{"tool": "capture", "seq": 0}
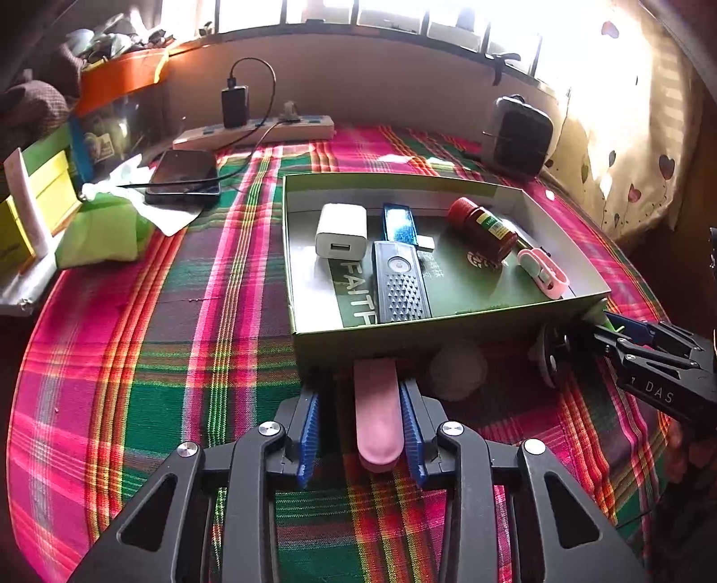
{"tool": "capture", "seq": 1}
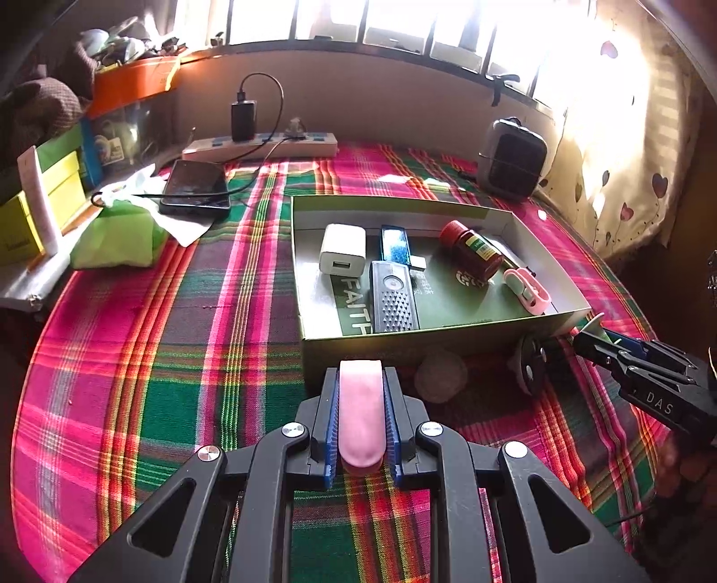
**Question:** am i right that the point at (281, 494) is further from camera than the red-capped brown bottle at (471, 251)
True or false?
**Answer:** False.

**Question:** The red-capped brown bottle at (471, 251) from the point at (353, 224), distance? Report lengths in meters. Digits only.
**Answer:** 0.11

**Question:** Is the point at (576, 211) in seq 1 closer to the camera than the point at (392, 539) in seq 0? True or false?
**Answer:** False.

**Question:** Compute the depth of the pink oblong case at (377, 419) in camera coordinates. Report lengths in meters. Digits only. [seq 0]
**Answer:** 0.10

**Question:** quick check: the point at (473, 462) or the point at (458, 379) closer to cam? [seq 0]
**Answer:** point at (473, 462)

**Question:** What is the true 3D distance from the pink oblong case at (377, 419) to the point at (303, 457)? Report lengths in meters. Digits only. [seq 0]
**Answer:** 0.04

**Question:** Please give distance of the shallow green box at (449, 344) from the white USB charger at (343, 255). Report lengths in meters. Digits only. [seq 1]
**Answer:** 0.09

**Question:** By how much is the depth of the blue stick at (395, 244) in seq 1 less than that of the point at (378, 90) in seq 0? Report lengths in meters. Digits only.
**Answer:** 0.21

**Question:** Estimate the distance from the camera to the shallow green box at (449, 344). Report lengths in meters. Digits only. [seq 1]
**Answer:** 0.15

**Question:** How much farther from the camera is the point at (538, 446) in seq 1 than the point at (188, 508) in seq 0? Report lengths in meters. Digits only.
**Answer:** 0.09

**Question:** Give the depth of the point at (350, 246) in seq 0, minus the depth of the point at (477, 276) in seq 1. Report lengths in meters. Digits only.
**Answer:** -0.04

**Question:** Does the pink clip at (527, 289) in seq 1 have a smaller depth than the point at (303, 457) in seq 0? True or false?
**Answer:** False.

